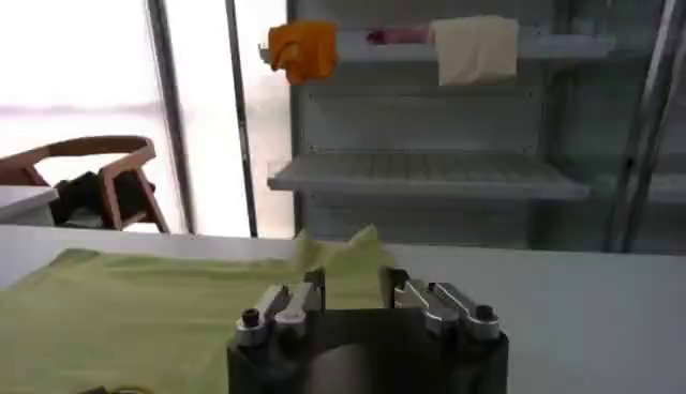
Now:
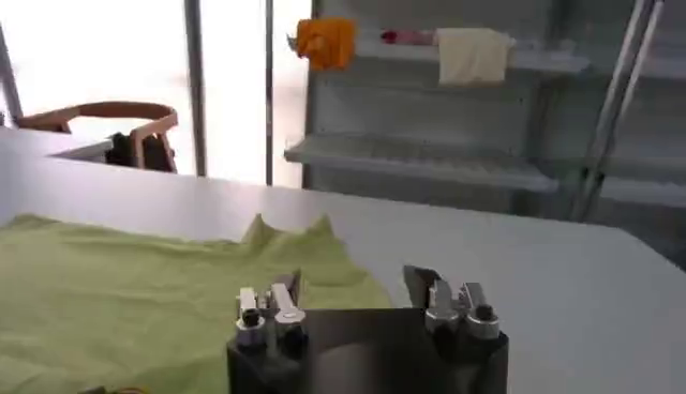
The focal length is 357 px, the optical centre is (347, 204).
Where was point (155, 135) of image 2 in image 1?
[130, 170]
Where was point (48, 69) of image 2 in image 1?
[14, 109]
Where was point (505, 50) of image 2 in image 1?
[515, 38]
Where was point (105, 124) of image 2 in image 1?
[78, 163]
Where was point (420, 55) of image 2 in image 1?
[413, 54]
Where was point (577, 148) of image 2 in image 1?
[601, 143]
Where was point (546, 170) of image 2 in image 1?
[572, 173]
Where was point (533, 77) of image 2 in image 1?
[543, 68]
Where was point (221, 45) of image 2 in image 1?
[194, 66]
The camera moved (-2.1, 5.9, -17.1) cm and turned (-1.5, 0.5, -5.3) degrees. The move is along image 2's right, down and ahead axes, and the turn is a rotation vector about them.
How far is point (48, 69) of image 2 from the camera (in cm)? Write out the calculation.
Match in image 1: (14, 109)
Lens distortion: small
Without the rotation = (14, 109) rotated by (1.5, -0.5, 5.3) degrees = (16, 67)
Parallax in x = 16 - 48 = -32 px
Pixels from centre = 16 - 347 = -331 px
Depth = (focal length * move right - pixels from centre * move ahead) / parallax = (357 * (-2.1) - (-331) * (-17.1)) / (-32) = (-749.7 - 5660.1) / (-32) = -6409.8 / (-32) = 200.3 cm
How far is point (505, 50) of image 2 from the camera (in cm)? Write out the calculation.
Match in image 1: (515, 38)
Lens distortion: small
Without the rotation = (515, 38) rotated by (1.5, -0.5, 5.3) degrees = (528, 44)
Parallax in x = 528 - 505 = 23 px
Pixels from centre = 528 - 347 = 181 px
Depth = (focal length * move right - pixels from centre * move ahead) / parallax = (357 * (-2.1) - 181 * (-17.1)) / 23 = (-749.7 - (-3095.1)) / 23 = 2345.4 / 23 = 102.0 cm
